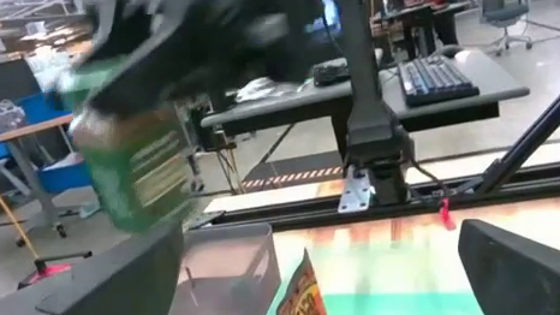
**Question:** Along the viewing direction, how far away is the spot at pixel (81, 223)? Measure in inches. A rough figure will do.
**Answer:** roughly 145 in

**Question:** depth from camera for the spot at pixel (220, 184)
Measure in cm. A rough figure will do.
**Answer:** roughly 352 cm

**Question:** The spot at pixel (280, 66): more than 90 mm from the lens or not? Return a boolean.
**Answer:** true

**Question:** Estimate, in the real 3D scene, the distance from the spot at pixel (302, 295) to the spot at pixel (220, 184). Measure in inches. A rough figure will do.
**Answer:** roughly 127 in

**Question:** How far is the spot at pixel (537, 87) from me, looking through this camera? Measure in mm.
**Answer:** roughly 3084 mm

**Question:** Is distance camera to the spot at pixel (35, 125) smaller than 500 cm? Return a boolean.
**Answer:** true

